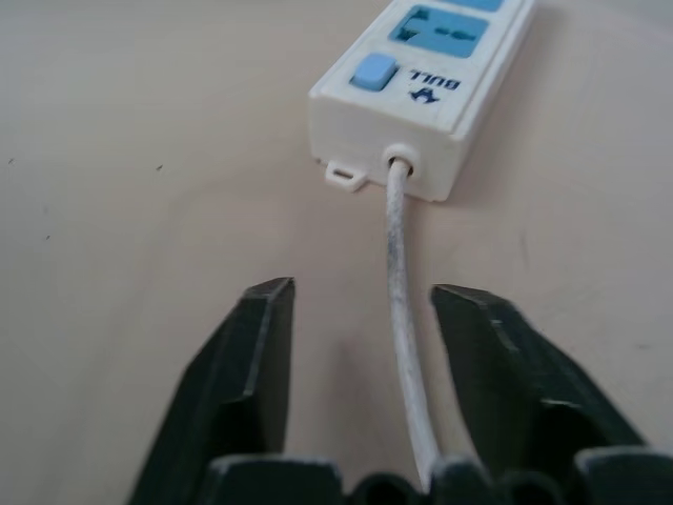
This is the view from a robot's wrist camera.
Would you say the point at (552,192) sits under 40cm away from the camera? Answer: Yes
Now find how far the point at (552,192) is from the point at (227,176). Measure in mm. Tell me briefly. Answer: The direct distance between the point at (227,176) and the point at (552,192) works out to 130mm.
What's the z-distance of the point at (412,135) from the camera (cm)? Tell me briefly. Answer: Looking through the camera, the point at (412,135) is about 14cm away.
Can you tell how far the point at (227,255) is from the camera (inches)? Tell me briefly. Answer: In camera coordinates, the point at (227,255) has a depth of 6in.
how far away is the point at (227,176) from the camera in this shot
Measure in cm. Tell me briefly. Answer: Measured from the camera, the point at (227,176) is 17cm away.
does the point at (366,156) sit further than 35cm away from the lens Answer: No
